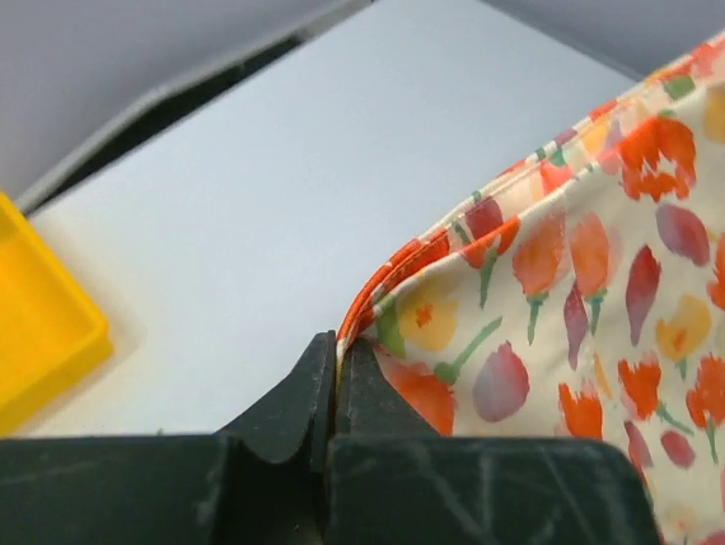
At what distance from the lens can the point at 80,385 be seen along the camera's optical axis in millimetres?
469

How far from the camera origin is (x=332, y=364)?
0.113 metres

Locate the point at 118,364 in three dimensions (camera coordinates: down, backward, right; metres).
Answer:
(0.091, -0.481, -0.241)

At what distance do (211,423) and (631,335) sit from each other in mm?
378

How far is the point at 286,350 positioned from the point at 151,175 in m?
0.285

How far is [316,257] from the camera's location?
0.545m

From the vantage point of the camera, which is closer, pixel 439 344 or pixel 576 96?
pixel 439 344

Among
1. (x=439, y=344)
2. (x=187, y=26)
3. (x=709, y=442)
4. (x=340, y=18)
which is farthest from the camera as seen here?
(x=340, y=18)

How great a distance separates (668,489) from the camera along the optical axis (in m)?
0.213

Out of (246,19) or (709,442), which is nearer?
(709,442)

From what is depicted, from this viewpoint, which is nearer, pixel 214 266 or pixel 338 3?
pixel 214 266

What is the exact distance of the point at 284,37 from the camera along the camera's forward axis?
0.743m

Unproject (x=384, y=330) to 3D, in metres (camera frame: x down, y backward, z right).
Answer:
(0.017, -0.145, 0.007)

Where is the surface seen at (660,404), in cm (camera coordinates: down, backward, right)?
(5.8, -21.2, 13.1)

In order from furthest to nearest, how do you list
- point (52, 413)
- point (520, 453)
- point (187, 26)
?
point (187, 26) → point (52, 413) → point (520, 453)

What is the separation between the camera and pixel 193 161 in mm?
606

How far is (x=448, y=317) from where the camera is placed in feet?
0.520

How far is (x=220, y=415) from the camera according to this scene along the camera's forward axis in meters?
0.460

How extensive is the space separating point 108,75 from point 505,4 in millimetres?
641

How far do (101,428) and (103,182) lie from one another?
0.970ft

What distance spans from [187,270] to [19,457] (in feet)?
1.739

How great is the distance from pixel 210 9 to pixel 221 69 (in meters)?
0.080

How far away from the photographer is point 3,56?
0.501 meters
